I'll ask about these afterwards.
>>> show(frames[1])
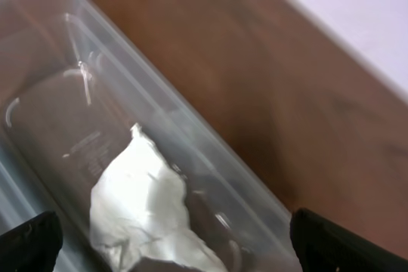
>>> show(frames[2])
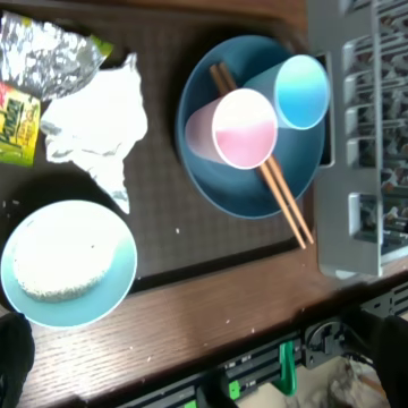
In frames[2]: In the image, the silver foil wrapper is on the left.
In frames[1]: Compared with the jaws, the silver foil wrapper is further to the left in the image.
